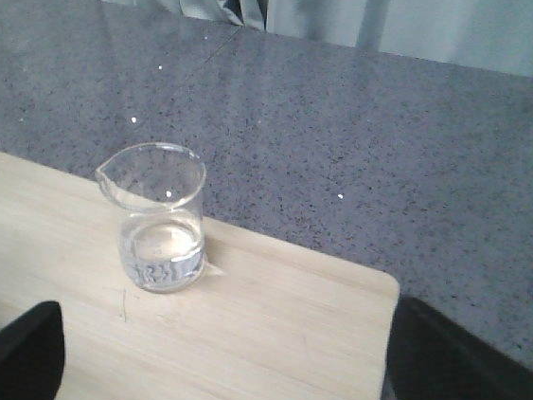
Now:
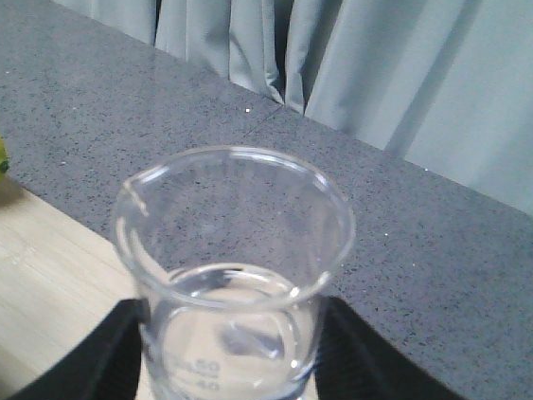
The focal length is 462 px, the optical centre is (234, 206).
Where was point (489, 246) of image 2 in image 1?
[480, 110]
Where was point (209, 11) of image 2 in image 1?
out of view
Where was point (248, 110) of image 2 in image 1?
[206, 37]
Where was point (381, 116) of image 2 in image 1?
[344, 10]
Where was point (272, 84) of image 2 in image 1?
[226, 6]
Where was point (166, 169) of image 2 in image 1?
moved
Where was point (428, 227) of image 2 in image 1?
[412, 106]
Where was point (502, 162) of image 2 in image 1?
[478, 24]
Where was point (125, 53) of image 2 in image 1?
[70, 11]
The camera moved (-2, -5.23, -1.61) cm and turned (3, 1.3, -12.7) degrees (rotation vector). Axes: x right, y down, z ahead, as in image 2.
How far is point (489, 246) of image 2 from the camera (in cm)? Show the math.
In image 1: (480, 110)
Lens distortion: small
Corrected for the turn = (480, 110) rotated by (-3, -1.3, 12.7) degrees = (477, 190)
Parallax in y = 190 - 246 = -56 px
Pixels from centre = 190 - 206 = -16 px
Depth = (focal length · move down - pixels from centre · move ahead) / parallax = (462 · (-5.23) - (-16) · (-1.61)) / (-56) = (-2416.26 - 25.76) / (-56) = -2442.02 / (-56) = 43.6 cm
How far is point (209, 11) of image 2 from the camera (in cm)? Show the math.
In image 1: out of view, so can't triangulate
Depth by eye ≈ 56.3 cm
